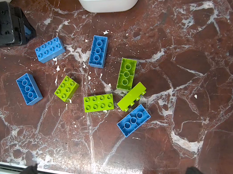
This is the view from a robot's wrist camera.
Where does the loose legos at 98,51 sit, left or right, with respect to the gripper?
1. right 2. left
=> 2
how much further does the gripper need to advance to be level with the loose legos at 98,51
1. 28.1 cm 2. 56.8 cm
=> 1
